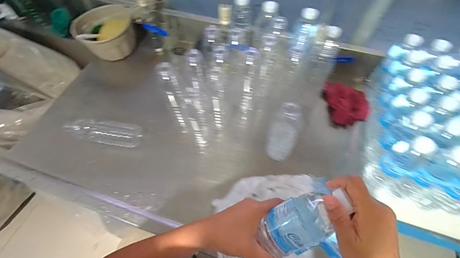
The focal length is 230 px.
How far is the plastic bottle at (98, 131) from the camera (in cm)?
62.2
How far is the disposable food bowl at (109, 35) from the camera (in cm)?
78.5
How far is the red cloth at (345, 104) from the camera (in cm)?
65.1
